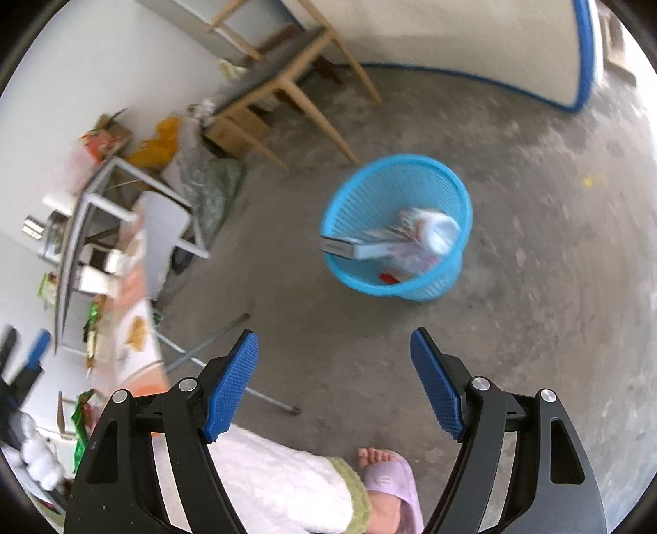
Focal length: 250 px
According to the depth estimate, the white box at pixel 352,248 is thirty-six centimetres from the camera.
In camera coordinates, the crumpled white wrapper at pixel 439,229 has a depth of thirty-four centimetres.
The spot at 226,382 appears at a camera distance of eight centimetres.
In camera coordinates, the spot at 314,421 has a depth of fifty-five centimetres.
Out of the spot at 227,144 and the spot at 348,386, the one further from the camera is the spot at 227,144.
